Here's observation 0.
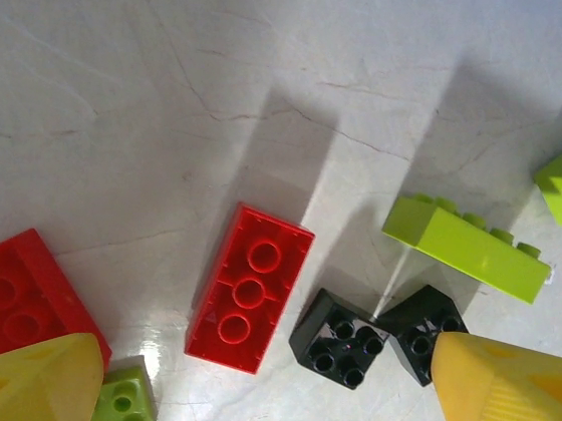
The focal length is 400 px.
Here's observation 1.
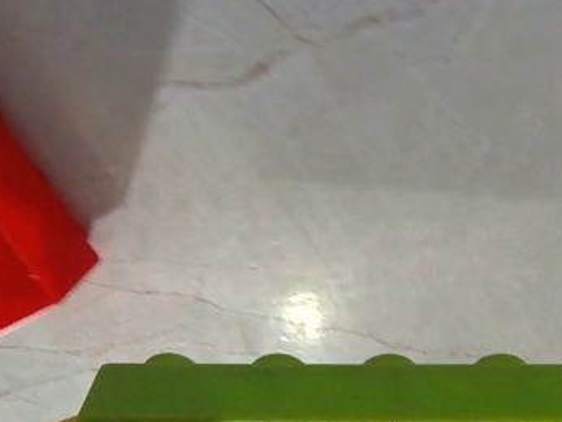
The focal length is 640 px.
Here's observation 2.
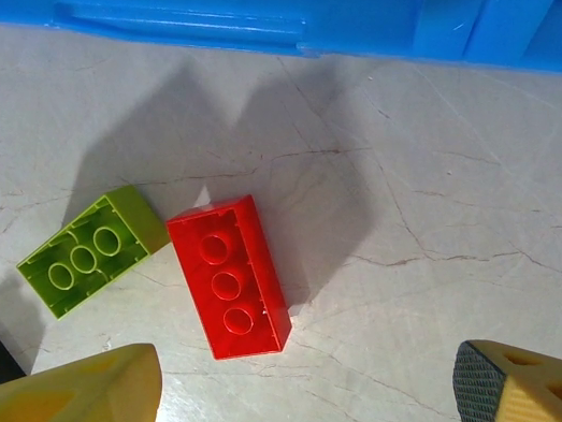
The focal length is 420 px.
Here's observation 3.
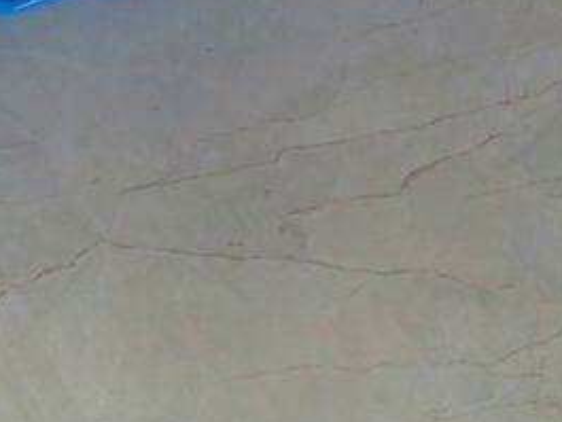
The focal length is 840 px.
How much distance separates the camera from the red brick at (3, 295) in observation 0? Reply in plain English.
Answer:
It's about 14.1 centimetres away.
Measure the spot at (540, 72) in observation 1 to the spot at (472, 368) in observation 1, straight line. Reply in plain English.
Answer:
6.3 centimetres
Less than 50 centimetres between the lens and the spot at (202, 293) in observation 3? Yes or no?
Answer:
Yes.
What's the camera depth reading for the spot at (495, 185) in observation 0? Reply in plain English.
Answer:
About 19.9 centimetres from the camera.
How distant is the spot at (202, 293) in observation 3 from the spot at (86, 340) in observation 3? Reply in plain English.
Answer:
4.2 centimetres
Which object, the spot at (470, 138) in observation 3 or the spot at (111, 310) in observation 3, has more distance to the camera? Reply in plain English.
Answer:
The spot at (111, 310) in observation 3 is further.
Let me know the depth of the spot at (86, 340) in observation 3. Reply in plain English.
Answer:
About 25.1 centimetres from the camera.
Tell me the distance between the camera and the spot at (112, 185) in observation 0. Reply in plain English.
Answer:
Somewhere near 16.1 centimetres.
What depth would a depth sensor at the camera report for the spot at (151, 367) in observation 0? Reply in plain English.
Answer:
17.7 centimetres or so.
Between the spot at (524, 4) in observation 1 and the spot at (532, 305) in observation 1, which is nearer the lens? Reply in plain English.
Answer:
Looks like the spot at (524, 4) in observation 1.
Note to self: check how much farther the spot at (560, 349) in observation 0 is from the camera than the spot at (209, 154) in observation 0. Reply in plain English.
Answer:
The spot at (560, 349) in observation 0 is farther by 5.5 centimetres.
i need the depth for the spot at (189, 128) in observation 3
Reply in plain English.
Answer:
I'd say 23.7 centimetres.
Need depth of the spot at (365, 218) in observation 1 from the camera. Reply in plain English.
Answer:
Estimated at 13.7 centimetres.
